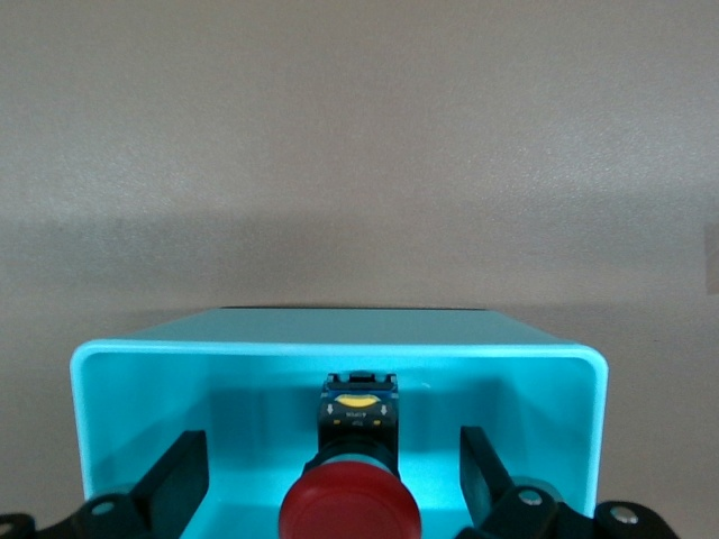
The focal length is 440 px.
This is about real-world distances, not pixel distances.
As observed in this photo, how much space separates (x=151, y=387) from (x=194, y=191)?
7.9cm

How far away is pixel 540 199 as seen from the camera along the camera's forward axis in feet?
0.573

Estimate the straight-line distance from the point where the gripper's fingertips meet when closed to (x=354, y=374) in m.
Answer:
0.027

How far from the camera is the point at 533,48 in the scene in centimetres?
16.7

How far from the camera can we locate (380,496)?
11.0 cm

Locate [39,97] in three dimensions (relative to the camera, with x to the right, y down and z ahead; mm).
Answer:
(-130, -72, 174)

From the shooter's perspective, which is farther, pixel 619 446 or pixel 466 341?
pixel 619 446

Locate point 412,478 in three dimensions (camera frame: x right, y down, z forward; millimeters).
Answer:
(22, 91, 193)

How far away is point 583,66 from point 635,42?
0.068ft

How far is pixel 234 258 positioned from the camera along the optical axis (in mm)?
181

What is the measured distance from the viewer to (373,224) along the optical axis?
0.584ft

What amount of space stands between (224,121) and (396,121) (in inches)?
2.71

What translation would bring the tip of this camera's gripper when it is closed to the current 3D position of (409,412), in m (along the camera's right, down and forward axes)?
(0.031, -0.002, 0.025)

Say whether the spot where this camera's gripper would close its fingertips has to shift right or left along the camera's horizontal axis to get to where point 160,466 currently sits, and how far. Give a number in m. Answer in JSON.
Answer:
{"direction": "left", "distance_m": 0.048}

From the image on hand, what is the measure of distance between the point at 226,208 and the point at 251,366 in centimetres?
6.8

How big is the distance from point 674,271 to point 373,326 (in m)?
0.131

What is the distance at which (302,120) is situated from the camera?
173mm

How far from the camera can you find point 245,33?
0.169 m

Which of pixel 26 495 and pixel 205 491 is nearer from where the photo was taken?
pixel 205 491

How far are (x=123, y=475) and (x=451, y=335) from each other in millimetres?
109

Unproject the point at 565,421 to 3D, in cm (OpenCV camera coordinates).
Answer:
(6.1, 4.4, 13.1)

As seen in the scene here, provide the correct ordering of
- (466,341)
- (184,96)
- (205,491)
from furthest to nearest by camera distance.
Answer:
(184,96)
(205,491)
(466,341)

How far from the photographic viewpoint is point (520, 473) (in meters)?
0.166

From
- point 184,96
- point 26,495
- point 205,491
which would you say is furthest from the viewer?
point 26,495

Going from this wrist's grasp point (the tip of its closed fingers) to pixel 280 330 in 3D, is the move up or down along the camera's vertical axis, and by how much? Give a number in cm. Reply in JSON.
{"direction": "up", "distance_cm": 4.5}

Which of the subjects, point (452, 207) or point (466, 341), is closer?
point (466, 341)

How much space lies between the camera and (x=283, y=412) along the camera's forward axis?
190 mm
